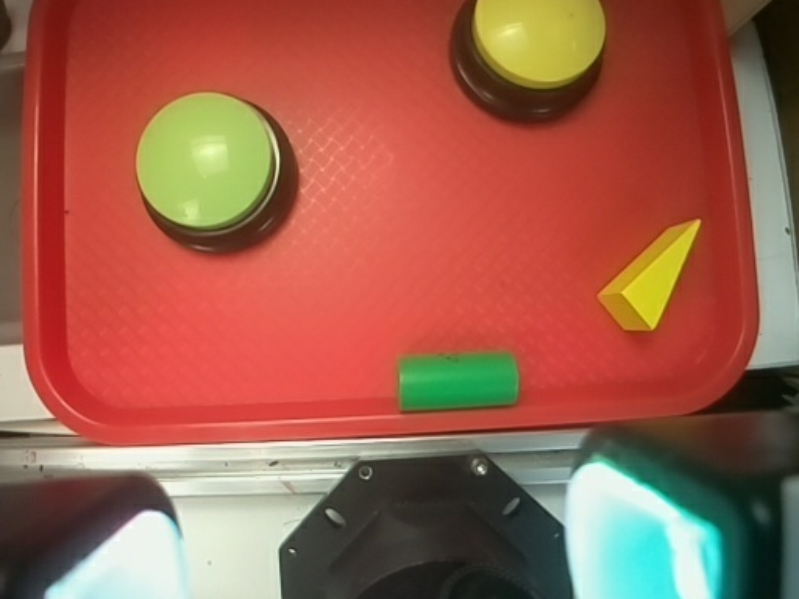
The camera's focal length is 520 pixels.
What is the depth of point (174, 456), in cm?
28.1
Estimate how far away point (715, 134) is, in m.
0.287
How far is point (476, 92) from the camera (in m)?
0.283
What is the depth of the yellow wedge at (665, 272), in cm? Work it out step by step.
Physical size ≈ 5.7 cm
Endpoints: (616, 322), (694, 244)
Size in pixels = sqrt((694 - 616)^2 + (322 - 244)^2) = 110 px
Distance from the camera = focal length * physical size / size in pixels = 520 * 5.7 / 110 = 26.9 cm
